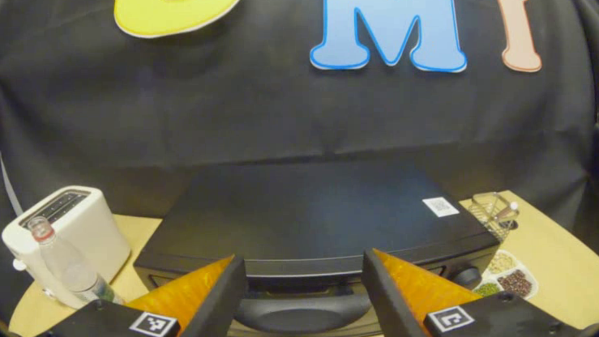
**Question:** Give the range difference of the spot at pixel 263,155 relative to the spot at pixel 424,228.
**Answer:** ~28.3 centimeters

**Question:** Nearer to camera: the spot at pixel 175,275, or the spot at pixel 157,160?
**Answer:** the spot at pixel 175,275

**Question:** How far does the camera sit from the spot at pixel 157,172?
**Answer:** ~51.2 centimeters

